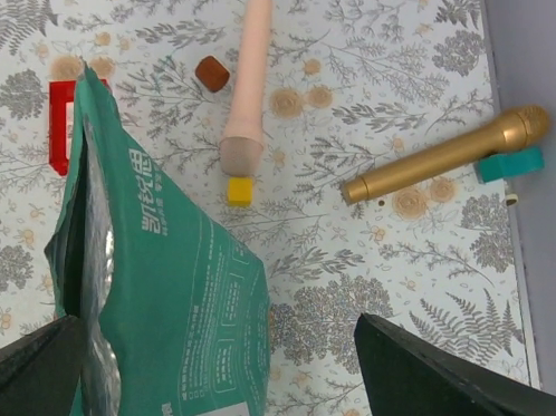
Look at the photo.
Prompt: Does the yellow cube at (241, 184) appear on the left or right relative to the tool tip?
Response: Right

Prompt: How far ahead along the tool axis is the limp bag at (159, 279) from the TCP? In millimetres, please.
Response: 49 mm

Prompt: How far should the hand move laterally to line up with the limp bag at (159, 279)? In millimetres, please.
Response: 26 mm left

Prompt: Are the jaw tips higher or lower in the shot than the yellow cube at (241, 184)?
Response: Lower

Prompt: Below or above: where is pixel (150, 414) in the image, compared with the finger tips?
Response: Below

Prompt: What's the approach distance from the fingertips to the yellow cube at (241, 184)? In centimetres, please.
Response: 32.2 cm

